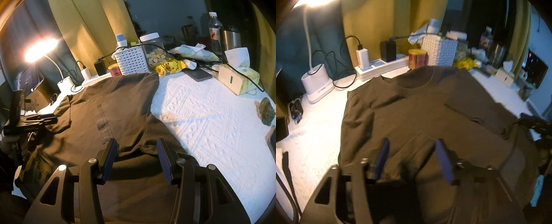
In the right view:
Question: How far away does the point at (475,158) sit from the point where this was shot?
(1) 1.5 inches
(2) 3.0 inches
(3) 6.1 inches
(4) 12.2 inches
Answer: 3

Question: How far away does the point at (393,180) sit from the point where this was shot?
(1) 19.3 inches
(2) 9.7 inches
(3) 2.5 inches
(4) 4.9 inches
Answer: 4

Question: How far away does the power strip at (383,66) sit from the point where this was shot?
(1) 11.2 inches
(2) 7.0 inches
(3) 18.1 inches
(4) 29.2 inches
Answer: 1

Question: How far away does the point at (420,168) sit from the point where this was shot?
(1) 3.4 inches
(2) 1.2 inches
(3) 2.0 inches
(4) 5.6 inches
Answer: 4

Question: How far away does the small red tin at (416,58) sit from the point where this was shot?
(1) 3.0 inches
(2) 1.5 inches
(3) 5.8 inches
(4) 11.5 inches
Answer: 4

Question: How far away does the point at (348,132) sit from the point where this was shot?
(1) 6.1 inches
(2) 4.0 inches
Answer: 1

